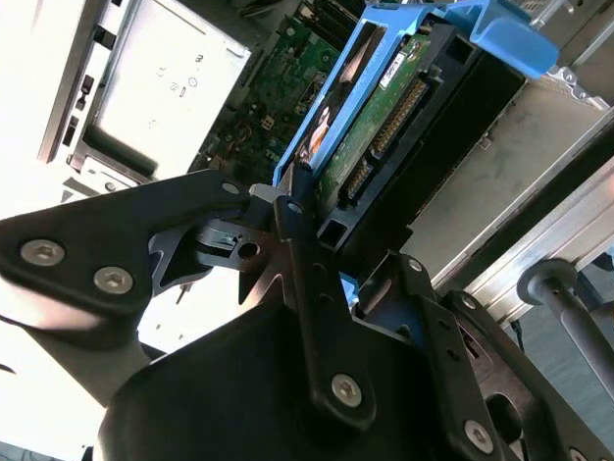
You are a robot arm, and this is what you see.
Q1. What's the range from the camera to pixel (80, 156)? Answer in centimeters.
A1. 29.3

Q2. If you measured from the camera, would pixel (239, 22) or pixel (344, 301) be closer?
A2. pixel (344, 301)

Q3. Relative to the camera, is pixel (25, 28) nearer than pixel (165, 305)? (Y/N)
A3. Y.

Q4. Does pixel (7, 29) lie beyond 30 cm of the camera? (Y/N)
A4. Y.

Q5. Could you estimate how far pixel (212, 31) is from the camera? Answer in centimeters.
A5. 25.8

